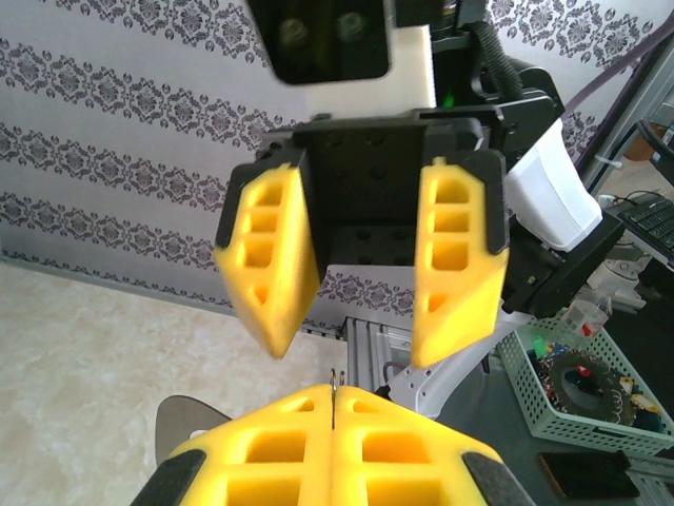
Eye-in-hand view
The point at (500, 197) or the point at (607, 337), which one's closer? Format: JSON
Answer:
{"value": "point at (500, 197)"}
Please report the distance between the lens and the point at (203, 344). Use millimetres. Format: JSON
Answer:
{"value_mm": 724}
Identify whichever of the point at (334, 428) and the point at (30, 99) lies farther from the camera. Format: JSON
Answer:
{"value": "point at (30, 99)"}
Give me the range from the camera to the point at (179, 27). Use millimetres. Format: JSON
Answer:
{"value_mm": 596}
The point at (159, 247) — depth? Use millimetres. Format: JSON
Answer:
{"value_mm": 806}
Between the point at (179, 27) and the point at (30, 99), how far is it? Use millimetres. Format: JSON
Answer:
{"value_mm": 284}
